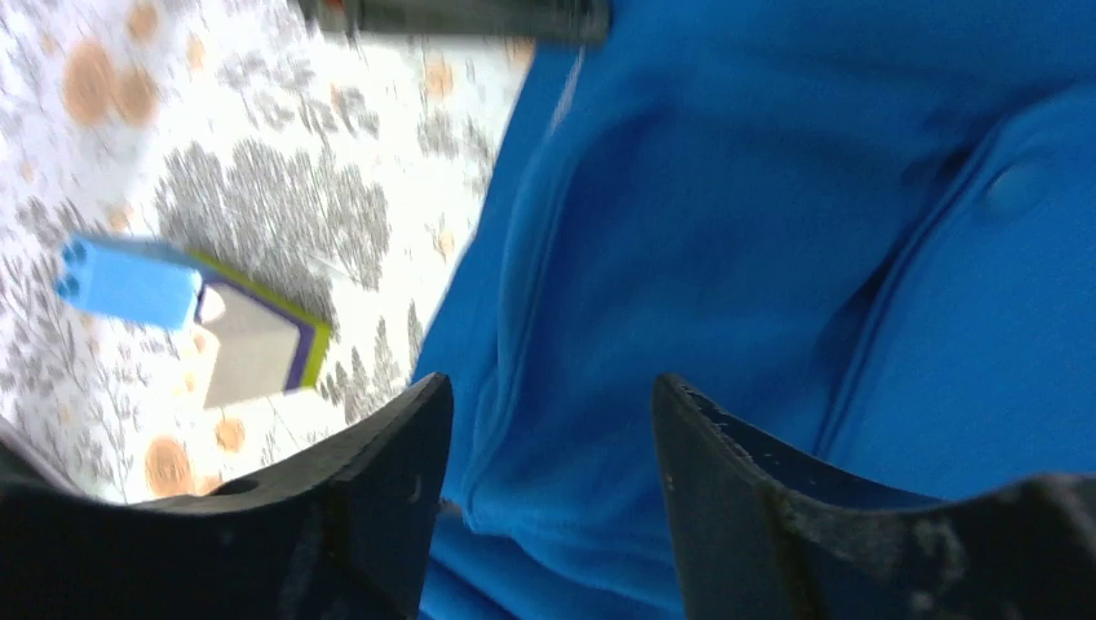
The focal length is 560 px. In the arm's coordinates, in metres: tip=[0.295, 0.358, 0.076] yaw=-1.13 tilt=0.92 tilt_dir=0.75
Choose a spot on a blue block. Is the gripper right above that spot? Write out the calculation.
Blue block: pixel (131, 280)
Where the gripper would land: (584, 374)
Offset right in the picture ≈ -0.212 m
Offset up in the picture ≈ 0.034 m
Picture right, in the arm's axes = (cos(yaw), sin(yaw)) = (cos(-1.13), sin(-1.13)) = (0.427, -0.904)
Picture up, in the arm's axes = (-sin(yaw), cos(yaw)) = (0.904, 0.427)
Move = offset right · picture right + offset up · picture up = -0.212 · (0.427, -0.904) + 0.034 · (0.904, 0.427) = (-0.060, 0.206) m
Target = tip + move = (0.295, 0.358) + (-0.060, 0.206) = (0.235, 0.564) m
Length of the move = √((-0.060)² + 0.206²) = 0.215 m
Lined up (within 0.02 m)? 0.215 ≥ 0.02, so no
